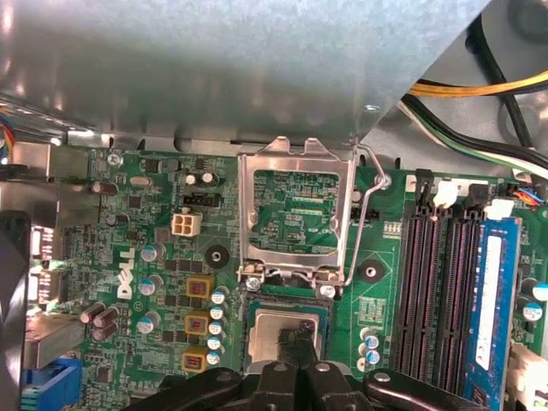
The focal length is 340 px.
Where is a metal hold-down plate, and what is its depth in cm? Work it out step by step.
Position in the image: (318, 269)
Opposite edges: (240, 205), (350, 216)
Span in pixels = √((350 − 240)² + (216 − 205)²) = 111 px
Actual span ≈ 4.7 cm
Depth = focal length × actual span / span in pixels = 340 × 4.7 / 111 = 14.4 cm
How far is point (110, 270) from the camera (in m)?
0.17
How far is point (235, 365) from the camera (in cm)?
16.7
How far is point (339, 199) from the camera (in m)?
0.14
